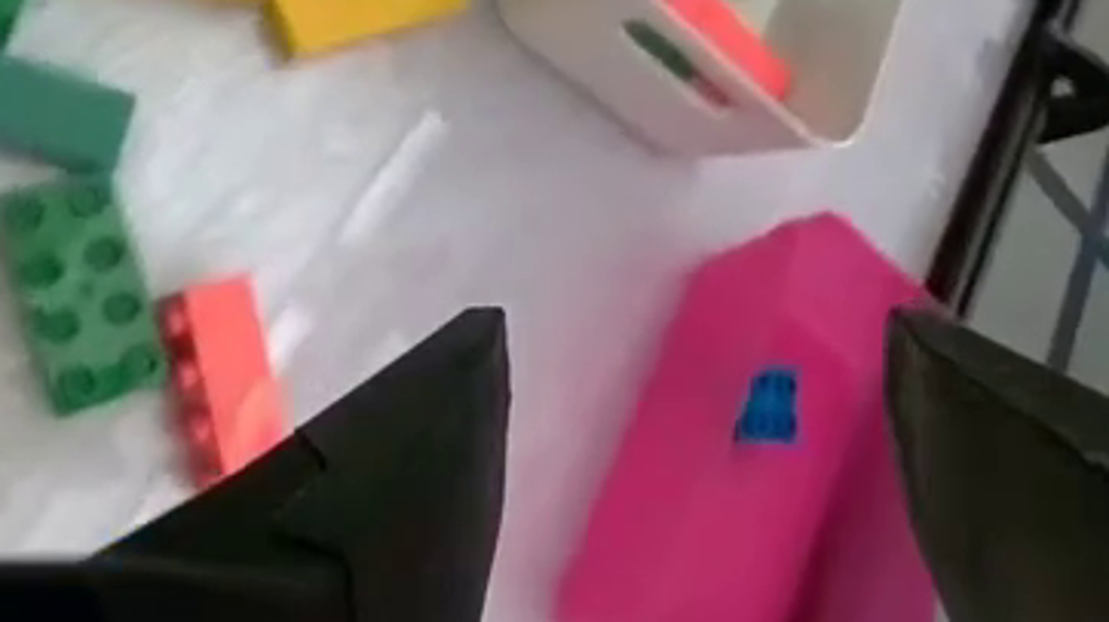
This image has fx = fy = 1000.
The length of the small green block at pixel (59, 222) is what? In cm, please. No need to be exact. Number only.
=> 6
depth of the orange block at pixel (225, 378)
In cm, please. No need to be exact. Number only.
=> 28
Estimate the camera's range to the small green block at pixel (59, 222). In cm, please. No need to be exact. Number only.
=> 28
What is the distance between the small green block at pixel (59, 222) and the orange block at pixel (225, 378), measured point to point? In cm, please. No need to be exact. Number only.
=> 6
